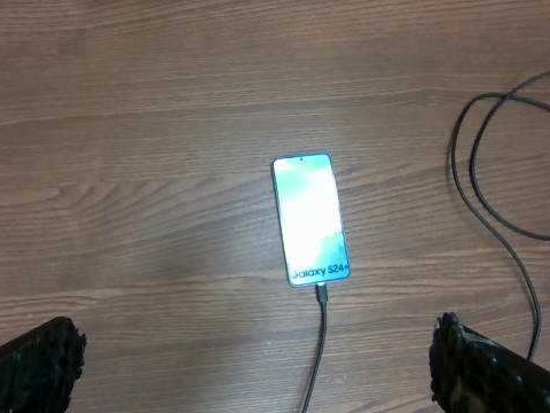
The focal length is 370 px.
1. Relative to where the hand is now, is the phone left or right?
right
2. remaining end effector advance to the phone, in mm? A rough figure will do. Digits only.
349
